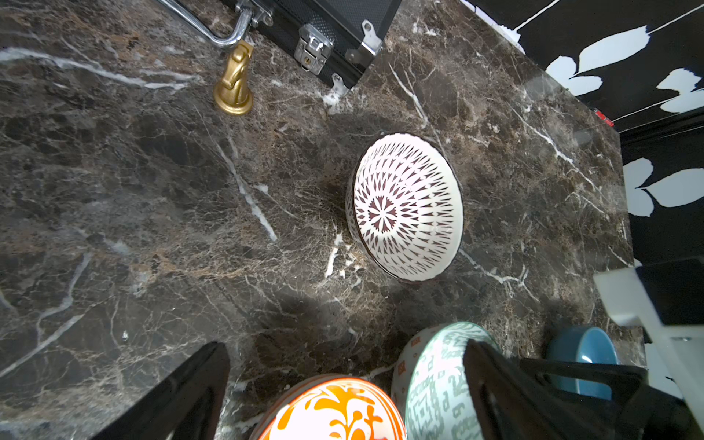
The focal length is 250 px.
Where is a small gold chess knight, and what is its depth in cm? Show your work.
Pixel: (233, 96)
Opposite edges: (233, 50), (233, 114)
Size in pixels = 114 - 50 = 64 px
True size: about 4.6 cm
Depth = focal length * true size / size in pixels = 250 * 4.6 / 64 = 18.0 cm
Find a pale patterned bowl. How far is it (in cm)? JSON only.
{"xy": [404, 197], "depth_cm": 22.6}
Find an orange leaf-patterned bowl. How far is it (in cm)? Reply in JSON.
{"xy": [338, 407], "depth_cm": 15.6}
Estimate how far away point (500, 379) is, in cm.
7.5
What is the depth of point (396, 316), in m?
0.24
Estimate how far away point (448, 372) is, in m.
0.21
